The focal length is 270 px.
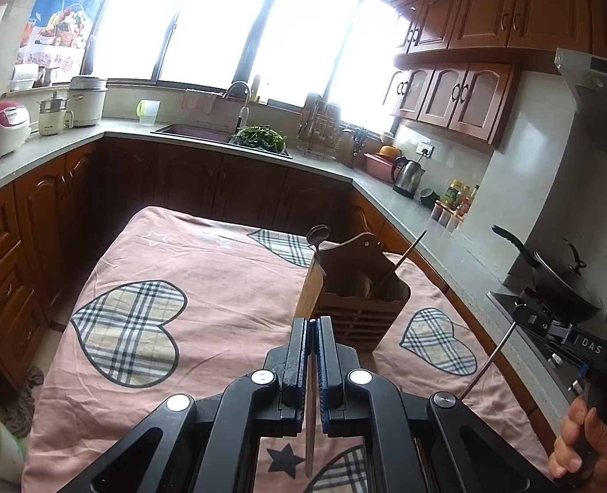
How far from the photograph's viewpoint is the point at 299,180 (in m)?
1.447

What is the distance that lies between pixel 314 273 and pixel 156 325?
244mm

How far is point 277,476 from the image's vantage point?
0.708 ft

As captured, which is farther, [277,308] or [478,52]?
[478,52]

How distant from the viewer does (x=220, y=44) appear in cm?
156.8

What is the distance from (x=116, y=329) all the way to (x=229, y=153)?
1.159 m

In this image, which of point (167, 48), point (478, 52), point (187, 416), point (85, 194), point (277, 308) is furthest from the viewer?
point (167, 48)

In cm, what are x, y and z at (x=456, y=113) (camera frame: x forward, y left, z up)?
(108.1, -74.8, 66.2)

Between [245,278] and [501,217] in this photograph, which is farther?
[501,217]

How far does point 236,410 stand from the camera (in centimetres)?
6.2

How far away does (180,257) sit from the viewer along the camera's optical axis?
19.76 inches

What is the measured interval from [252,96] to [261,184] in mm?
734

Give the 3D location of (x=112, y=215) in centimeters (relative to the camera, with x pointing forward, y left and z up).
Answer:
(130.3, 111.3, 18.8)

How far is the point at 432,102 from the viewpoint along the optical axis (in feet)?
4.181

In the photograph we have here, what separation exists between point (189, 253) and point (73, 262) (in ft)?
3.576

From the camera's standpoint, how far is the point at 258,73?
1.591 metres

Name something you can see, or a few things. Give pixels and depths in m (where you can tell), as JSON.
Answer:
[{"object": "wooden chopstick", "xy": [311, 434]}, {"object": "sink", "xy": [198, 133]}, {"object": "cloth-covered table", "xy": [216, 275], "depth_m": 0.494}, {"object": "wok", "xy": [556, 279]}, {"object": "kettle", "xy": [405, 177], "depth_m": 1.566}, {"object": "wooden utensil holder", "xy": [360, 301], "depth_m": 0.370}]

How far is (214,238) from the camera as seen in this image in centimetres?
60.0
